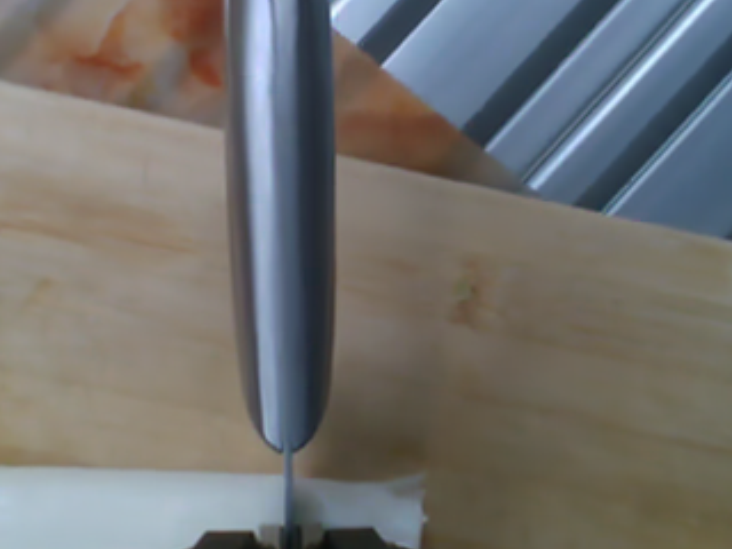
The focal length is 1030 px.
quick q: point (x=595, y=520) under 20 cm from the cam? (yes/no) No
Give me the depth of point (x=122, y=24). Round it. 30 cm
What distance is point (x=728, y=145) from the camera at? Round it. 31 cm
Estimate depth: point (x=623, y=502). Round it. 29 cm
